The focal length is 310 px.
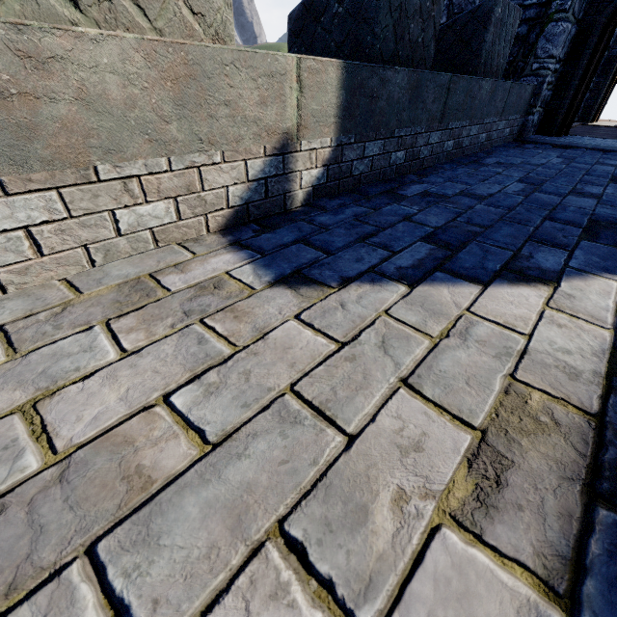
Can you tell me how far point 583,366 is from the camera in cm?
124

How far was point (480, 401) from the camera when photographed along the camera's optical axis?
1.07 metres

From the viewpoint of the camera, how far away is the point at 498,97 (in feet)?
17.3

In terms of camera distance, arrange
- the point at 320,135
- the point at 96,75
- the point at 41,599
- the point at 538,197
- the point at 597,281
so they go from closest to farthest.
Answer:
the point at 41,599
the point at 96,75
the point at 597,281
the point at 320,135
the point at 538,197

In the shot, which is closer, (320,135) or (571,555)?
(571,555)

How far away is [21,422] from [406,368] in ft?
4.33

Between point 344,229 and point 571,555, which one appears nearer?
point 571,555

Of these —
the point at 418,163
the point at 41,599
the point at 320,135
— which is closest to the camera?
the point at 41,599

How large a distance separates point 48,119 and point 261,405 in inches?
61.3

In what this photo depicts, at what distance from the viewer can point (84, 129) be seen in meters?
1.46

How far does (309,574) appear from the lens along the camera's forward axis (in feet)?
2.33

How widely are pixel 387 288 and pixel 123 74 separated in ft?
5.49

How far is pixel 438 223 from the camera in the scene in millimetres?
2555

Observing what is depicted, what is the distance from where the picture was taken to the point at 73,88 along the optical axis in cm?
138

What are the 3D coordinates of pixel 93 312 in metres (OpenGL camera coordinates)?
(-1.01, -0.02, -1.45)

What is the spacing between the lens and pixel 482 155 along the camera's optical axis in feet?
17.5

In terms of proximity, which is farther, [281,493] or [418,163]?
[418,163]

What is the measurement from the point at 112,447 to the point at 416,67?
4656 mm

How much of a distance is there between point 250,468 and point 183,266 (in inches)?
51.9

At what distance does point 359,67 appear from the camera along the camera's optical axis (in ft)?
8.50

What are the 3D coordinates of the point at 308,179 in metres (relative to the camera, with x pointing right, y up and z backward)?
(0.00, 1.13, -2.71)

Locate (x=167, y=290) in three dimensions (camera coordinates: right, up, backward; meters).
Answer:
(-0.75, 0.09, -1.63)

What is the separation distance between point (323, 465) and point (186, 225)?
69.1 inches
